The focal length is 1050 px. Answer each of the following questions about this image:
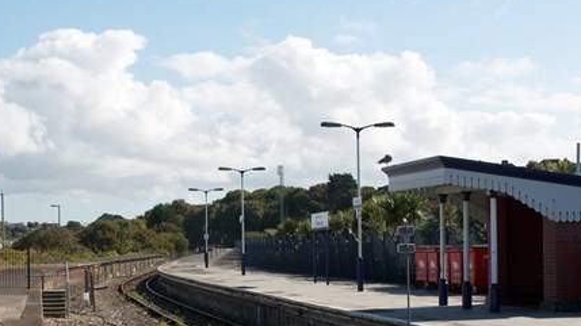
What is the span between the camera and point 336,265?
45.1 metres

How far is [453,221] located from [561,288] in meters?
29.4

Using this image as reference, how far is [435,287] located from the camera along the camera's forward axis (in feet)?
104

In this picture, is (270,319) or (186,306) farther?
(186,306)

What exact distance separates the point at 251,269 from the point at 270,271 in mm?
4034

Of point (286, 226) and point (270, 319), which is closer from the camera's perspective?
point (270, 319)

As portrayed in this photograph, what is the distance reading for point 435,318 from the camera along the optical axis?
19.6 meters

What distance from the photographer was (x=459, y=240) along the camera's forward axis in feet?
117

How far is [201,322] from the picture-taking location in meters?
31.8

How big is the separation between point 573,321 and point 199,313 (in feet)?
61.1

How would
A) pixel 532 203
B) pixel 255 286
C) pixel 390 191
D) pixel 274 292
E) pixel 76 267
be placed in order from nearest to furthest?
pixel 532 203, pixel 390 191, pixel 274 292, pixel 255 286, pixel 76 267

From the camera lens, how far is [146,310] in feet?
120

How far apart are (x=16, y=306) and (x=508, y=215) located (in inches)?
616

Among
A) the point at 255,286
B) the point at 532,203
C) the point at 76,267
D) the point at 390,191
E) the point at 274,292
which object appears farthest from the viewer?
the point at 76,267

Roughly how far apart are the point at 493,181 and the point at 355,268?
838 inches

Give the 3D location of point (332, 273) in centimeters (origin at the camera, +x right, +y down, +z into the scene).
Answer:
(183, 484, 4585)

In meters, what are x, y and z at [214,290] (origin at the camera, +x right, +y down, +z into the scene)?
(-2.64, 4.43, 36.53)

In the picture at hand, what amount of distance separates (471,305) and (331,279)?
807 inches

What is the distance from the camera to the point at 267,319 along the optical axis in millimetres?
28310

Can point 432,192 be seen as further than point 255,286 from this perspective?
No

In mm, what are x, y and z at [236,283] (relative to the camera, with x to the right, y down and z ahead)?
(-2073, 4614, 40194)

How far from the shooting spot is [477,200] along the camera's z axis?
82.8ft

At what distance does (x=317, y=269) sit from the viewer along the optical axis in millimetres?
47682
